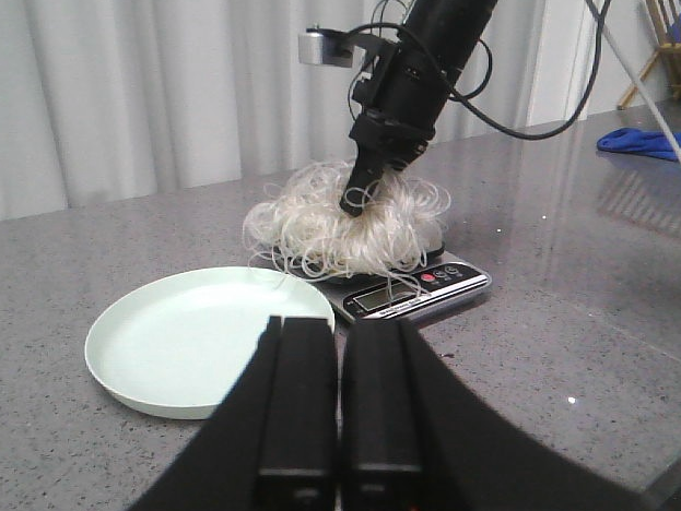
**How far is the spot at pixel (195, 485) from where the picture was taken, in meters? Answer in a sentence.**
In this image, the depth of the spot at pixel (195, 485) is roughly 0.067 m.

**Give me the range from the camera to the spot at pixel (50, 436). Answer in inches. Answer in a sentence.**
Looking through the camera, the spot at pixel (50, 436) is about 13.4 in away.

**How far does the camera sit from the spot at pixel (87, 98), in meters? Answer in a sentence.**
The range from the camera to the spot at pixel (87, 98) is 0.676 m.

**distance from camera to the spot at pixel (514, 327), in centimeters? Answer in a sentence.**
Along the camera's viewing axis, the spot at pixel (514, 327) is 45.2 cm out.

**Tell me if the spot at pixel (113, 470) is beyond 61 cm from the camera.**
Nope.

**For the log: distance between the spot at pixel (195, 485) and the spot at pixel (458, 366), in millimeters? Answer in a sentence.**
The spot at pixel (458, 366) lies at a distance from the spot at pixel (195, 485) of about 357 mm.

